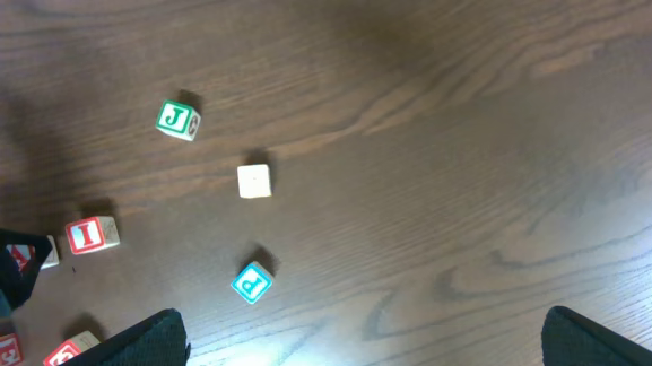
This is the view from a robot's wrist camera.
### The block at (x=179, y=119) sits toward which compass direction, east or west, if this photo was taken with the camera level and looking south?
East

### Dragging the block at (x=179, y=119) to the left in the image: toward the centre or away from the centre?
Away from the centre

### Trimming the image upward from its lower edge, which of the cube at (x=252, y=282) or the block at (x=179, y=119) is the last to be trimmed off?
The block

### In a NumPy image array indexed as img[row, col] with row 0 at the top, is the row index of the cube at (x=252, y=282) larger than that of the block at (x=179, y=119)?
Yes

